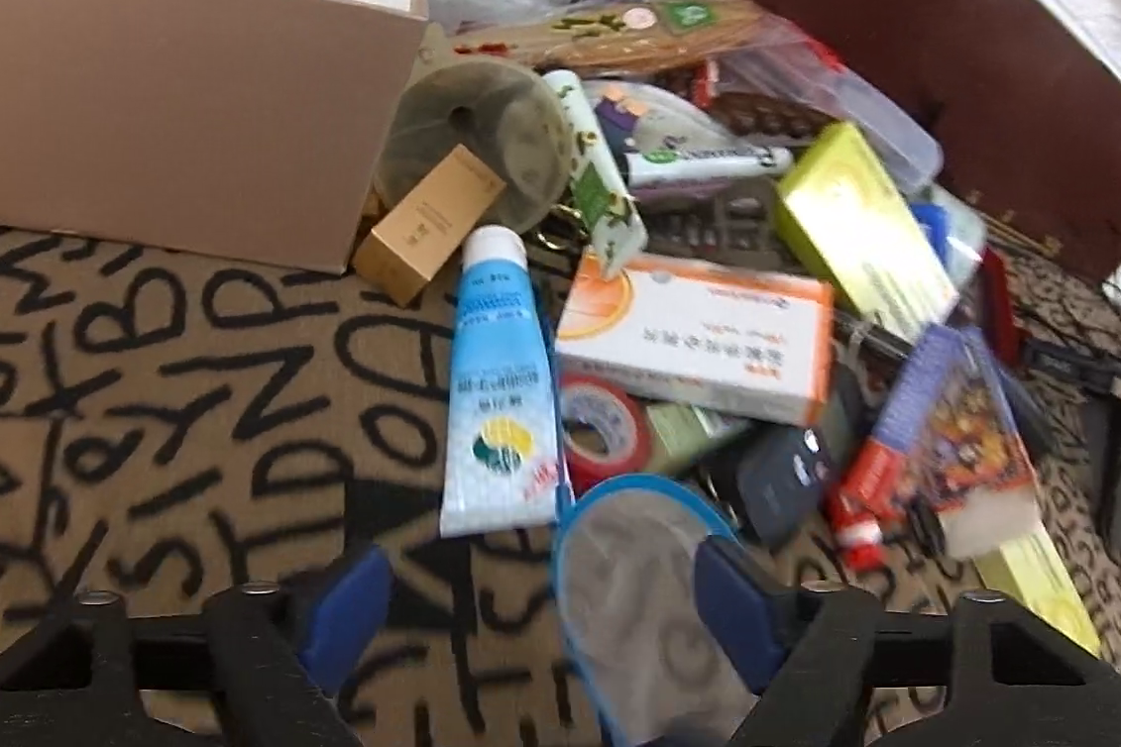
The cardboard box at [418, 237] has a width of 31 mm.
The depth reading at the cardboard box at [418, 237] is 291 mm.
